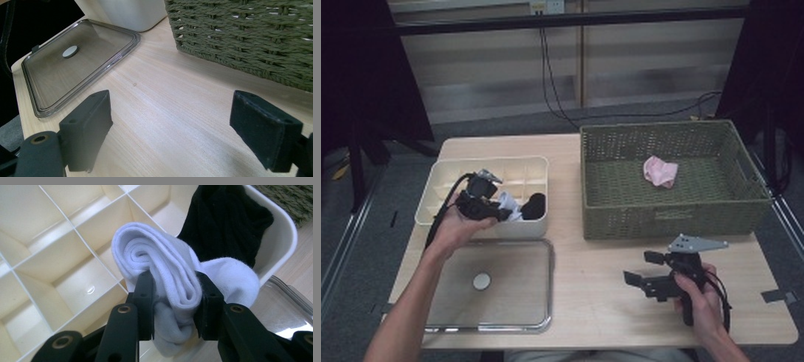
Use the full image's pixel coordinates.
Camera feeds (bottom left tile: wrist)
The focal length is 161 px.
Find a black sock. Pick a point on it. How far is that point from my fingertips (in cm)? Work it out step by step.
Where the fingertips would meet: at (170, 284), depth ≈ 11.4 cm
Black sock: at (228, 220), depth ≈ 11.3 cm
Forward = object depth - fingertip depth = 11.3 - 11.4 = -0.1 cm
Right of the fingertips ≈ 4.1 cm
Down from the fingertips ≈ -4.5 cm
Distance = √(forward² + right² + down²) = √((-0.1)² + 4.1² + (-4.5)²) = 6.1 cm
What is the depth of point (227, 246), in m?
0.108
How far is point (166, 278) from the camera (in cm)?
8.8
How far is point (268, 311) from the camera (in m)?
0.163
